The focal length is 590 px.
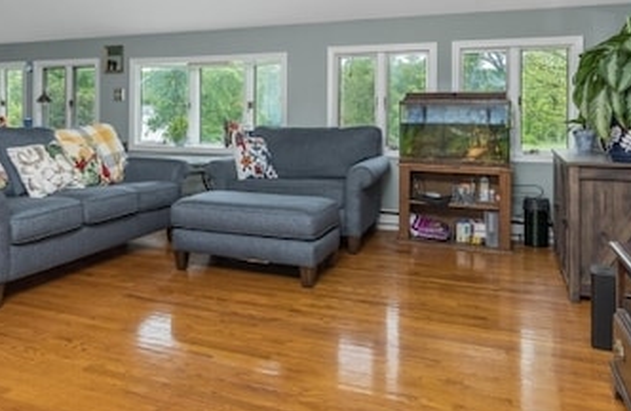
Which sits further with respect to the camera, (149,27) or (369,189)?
(149,27)

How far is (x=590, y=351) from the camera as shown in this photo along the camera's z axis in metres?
2.70

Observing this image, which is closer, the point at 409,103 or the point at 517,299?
the point at 517,299

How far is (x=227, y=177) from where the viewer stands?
4783 mm

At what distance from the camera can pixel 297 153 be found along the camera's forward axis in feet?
16.3

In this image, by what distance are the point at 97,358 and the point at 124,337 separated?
231 mm

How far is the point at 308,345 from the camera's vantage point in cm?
260

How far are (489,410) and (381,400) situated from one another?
347 millimetres

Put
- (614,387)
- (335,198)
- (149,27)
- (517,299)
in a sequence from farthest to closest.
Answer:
1. (149,27)
2. (335,198)
3. (517,299)
4. (614,387)

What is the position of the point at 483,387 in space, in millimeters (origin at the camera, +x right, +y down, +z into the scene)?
(581, 634, 2307)

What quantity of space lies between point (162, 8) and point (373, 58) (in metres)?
2.01

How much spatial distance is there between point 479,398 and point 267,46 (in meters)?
3.98

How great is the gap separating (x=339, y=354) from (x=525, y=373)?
69 cm

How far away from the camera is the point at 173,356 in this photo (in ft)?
7.88

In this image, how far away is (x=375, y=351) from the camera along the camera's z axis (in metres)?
2.59

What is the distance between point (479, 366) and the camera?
249 centimetres

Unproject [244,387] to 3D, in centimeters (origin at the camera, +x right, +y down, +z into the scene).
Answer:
(-27, 64, 219)

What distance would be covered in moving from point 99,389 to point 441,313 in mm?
1733

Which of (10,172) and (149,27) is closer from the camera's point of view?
(10,172)

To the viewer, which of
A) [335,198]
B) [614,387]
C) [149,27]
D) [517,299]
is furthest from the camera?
[149,27]

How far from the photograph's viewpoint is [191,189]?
5.62m

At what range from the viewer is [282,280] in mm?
3579

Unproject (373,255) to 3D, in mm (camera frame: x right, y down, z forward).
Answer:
(382, 336, 4307)
